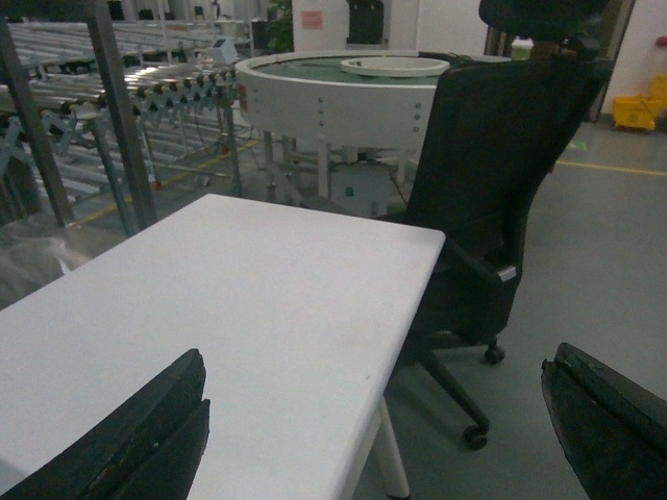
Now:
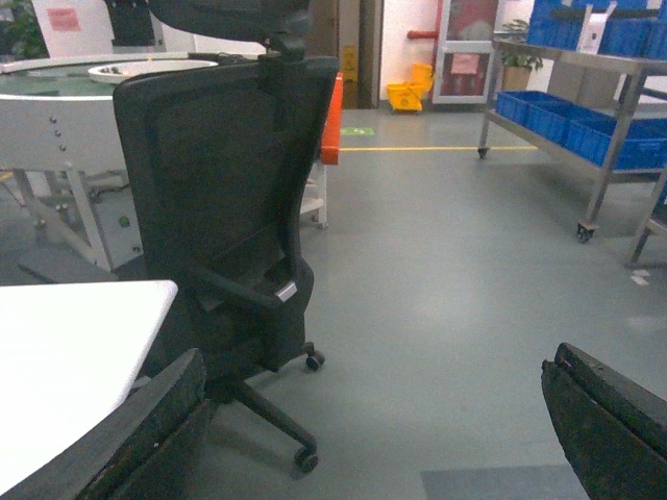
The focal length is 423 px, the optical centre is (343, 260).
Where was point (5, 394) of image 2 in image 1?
[341, 279]
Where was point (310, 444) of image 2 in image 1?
[483, 424]
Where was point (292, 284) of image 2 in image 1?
[512, 268]
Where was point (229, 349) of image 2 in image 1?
[442, 311]
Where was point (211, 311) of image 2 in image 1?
[437, 274]
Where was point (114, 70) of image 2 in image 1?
[358, 63]
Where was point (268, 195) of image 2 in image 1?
[508, 183]
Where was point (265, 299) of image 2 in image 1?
[488, 274]
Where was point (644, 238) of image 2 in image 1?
out of view
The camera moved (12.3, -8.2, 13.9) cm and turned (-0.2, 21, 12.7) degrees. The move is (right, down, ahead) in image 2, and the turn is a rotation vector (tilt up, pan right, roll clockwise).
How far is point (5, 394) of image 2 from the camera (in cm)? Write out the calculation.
In image 1: (341, 279)
Lens distortion: small
With the camera's turn undone = (341, 279) rotated by (0.2, -21, -12.7) degrees = (184, 297)
Shift in x = 184 - 5 = 179 px
Pixels from centre = 184 - 343 = -159 px
Depth = (focal length × move right - pixels from centre × move ahead) / shift = (423 × 12.3 - (-159) × 13.9) / 179 = (5202.9 - (-2210.1)) / 179 = 7413 / 179 = 41.4 cm
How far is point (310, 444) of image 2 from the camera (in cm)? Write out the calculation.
In image 1: (483, 424)
Lens distortion: small
With the camera's turn undone = (483, 424) rotated by (0.2, -21, -12.7) degrees = (354, 396)
Shift in y = 396 - 444 = -48 px
Pixels from centre = 396 - 260 = 136 px
Depth = (focal length × move down - pixels from centre × move ahead) / shift = (423 × (-8.2) - 136 × 13.9) / (-48) = (-3468.6 - 1890.4) / (-48) = -5359 / (-48) = 111.6 cm
